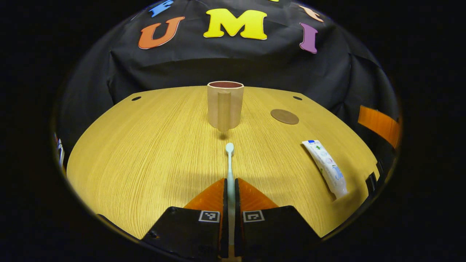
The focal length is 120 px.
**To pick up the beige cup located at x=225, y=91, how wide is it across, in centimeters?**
Around 6.9 centimeters, I'd say.

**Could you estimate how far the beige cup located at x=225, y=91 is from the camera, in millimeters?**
About 185 millimeters.

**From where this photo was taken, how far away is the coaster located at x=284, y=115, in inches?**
Looks like 12.8 inches.

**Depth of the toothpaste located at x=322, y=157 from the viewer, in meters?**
It's roughly 0.173 meters from the lens.

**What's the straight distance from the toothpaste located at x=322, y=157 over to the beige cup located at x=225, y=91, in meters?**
Estimated: 0.233 meters.

